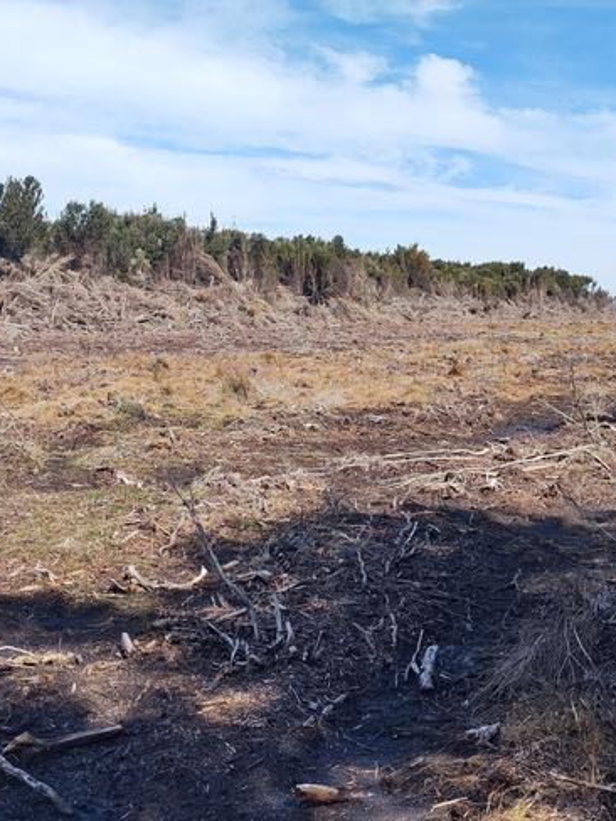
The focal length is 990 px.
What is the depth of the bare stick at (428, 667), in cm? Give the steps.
Opposite edges: (431, 644), (425, 691)
Real span ~ 24.8 cm
Span in pixels = sqrt((431 - 425)**2 + (691 - 644)**2) = 47 px
Distance from the camera = focal length * real span / span in pixels = 990 * 24.8 / 47 = 522.4 cm
